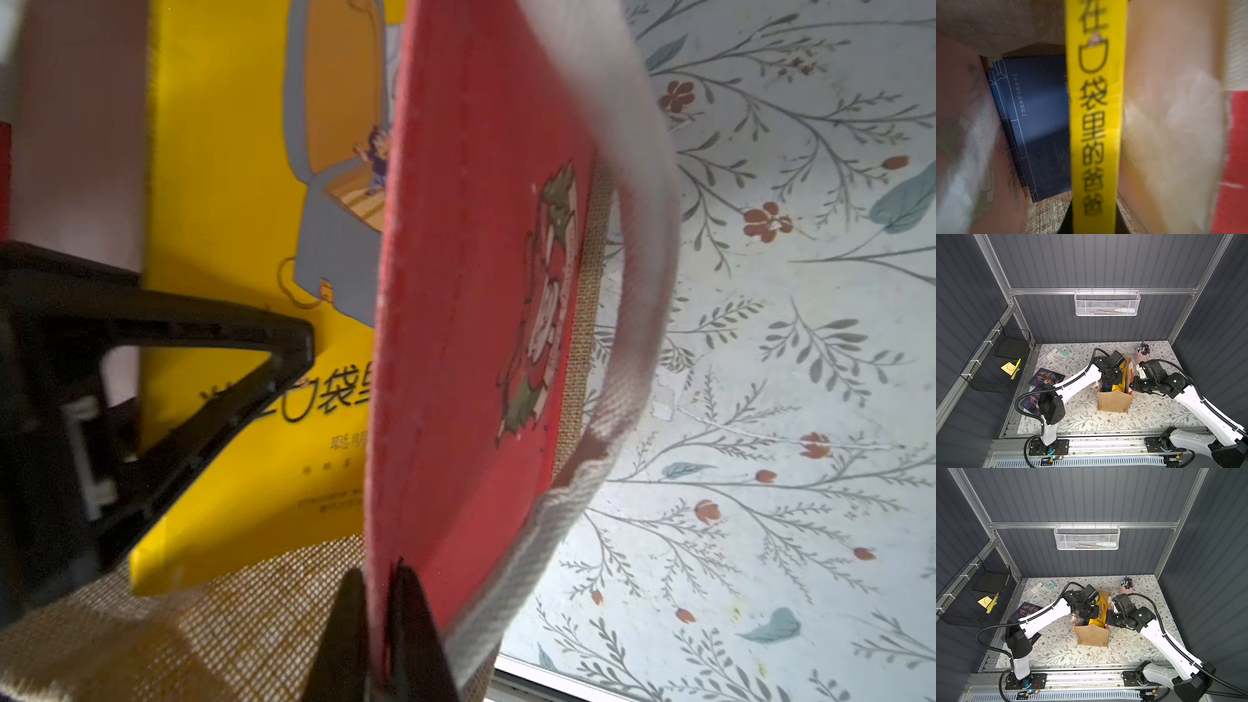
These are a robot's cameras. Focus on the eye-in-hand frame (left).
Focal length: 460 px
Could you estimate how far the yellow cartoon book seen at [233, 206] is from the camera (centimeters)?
I'd say 11.4 centimeters.

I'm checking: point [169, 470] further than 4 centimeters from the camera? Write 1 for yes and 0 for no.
1

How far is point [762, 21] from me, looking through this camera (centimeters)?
25.8 centimeters.

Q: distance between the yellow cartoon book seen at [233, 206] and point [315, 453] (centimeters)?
It's about 8.4 centimeters.

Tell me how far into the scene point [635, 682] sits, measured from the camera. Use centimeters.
29.4 centimeters, roughly.

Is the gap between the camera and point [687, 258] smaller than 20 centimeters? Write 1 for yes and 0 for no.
0

